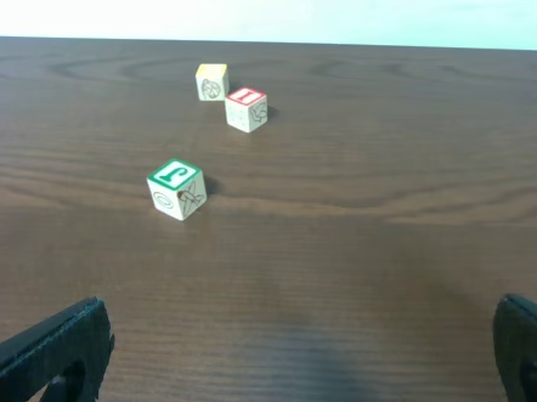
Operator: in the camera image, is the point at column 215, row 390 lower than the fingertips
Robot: Yes.
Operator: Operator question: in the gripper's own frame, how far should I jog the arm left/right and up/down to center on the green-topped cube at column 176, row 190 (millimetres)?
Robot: Move the gripper 85 mm to the left and 49 mm down.
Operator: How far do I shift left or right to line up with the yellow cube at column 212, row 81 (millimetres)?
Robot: I'd say 91 mm to the left.
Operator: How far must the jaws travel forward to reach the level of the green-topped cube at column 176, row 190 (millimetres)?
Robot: Around 179 mm forward.
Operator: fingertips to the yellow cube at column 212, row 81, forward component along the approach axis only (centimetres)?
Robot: That'd be 35.2 cm.
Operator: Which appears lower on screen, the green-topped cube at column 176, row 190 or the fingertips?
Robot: The fingertips are lower in the picture.
